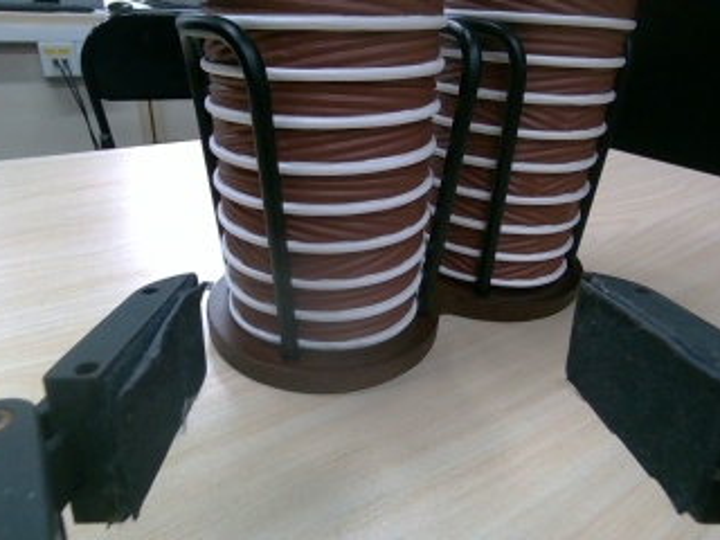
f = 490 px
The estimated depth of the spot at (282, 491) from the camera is 15.0 centimeters.
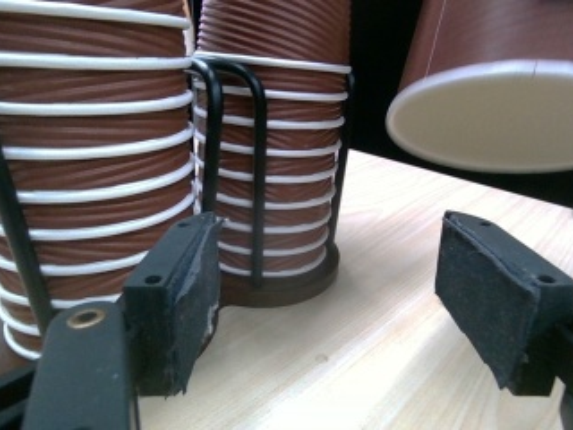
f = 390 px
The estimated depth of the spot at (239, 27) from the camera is 18.3 centimeters.
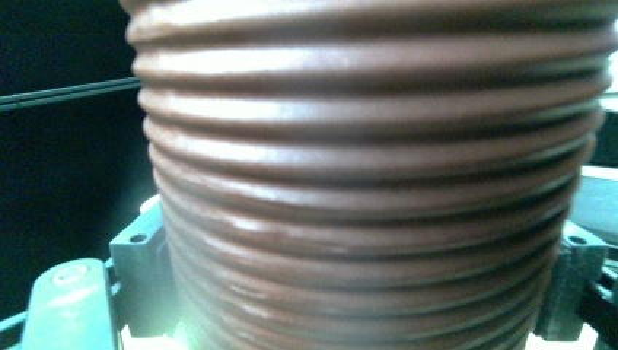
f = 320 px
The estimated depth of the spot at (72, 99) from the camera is 106.9 centimeters.
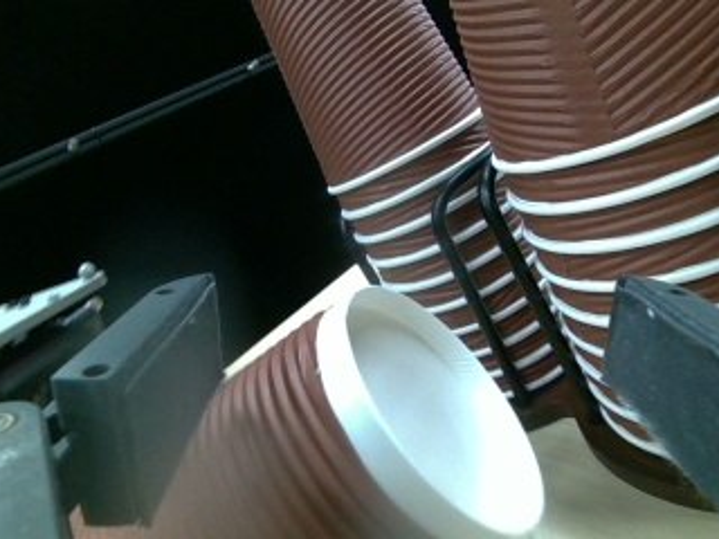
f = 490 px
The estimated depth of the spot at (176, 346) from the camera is 7.9 centimeters.
